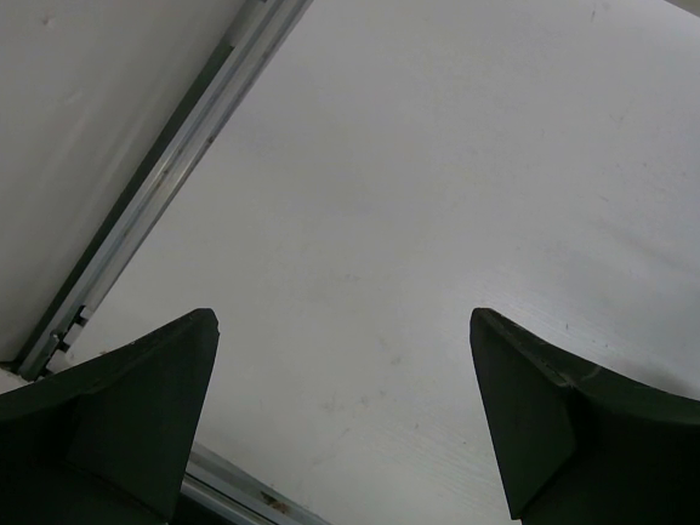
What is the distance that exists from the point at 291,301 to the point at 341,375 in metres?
0.088

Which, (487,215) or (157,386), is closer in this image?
(157,386)

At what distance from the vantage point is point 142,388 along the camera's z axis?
0.098m

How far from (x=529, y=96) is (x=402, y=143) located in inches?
6.22

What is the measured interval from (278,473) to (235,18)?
0.511 m

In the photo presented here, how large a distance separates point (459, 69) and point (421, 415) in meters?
0.378

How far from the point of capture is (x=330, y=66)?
1.751 ft

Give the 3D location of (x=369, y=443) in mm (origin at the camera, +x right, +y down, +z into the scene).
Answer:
(18, 171, 446)

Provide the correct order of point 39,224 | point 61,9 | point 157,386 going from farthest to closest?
point 39,224
point 61,9
point 157,386

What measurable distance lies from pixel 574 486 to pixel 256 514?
422 mm

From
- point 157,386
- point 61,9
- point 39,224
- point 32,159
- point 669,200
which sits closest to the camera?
point 157,386

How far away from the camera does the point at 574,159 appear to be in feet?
1.685

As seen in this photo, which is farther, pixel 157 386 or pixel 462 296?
pixel 462 296

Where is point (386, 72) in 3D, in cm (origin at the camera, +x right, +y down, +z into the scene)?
(4.1, -21.4, 53.3)

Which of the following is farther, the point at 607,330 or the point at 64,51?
the point at 607,330

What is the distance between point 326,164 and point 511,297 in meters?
0.237

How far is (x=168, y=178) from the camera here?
0.512m

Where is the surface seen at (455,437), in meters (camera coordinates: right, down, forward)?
(0.101, 0.167, 0.448)

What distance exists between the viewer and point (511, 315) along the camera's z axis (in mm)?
474

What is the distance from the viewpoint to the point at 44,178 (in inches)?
17.17

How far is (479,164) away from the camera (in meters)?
0.510

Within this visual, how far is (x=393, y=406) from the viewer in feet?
1.487

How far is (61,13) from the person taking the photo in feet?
1.226
